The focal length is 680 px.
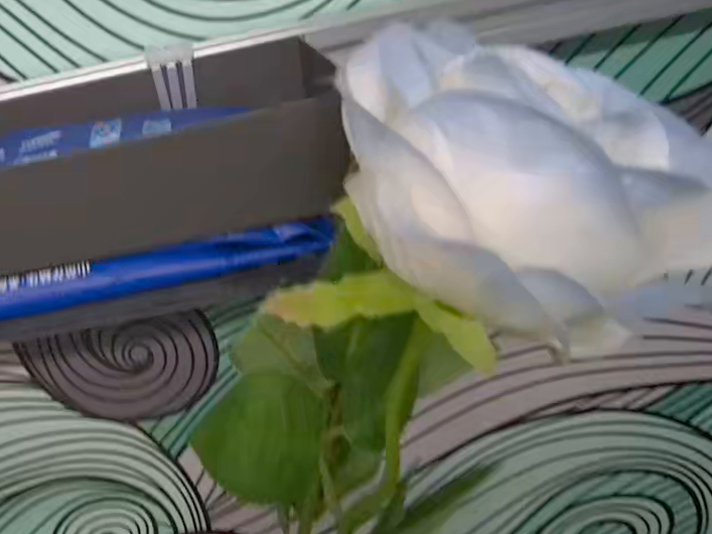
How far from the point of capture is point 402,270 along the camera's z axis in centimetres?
16.5

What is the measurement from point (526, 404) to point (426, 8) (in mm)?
254

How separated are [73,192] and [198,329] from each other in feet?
0.736

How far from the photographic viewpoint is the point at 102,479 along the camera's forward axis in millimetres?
445

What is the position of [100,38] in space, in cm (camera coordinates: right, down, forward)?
(-13.2, -11.3, 33.3)

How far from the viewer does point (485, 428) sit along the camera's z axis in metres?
0.495

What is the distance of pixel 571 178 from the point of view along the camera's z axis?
153 mm

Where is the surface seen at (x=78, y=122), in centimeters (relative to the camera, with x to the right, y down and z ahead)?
(-13.4, -6.7, 30.9)

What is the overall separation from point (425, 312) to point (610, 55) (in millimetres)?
294

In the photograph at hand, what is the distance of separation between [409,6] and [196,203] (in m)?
0.190

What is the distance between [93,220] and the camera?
0.211 metres

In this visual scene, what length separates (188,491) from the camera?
0.465 metres

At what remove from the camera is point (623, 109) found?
0.173 m

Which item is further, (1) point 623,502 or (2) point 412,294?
(1) point 623,502

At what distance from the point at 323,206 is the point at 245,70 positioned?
125 mm

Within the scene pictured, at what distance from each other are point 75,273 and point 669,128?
0.169 meters

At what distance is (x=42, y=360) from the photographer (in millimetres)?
398

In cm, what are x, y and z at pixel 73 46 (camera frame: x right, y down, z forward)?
(-14.7, -11.0, 33.0)

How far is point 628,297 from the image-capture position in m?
0.159
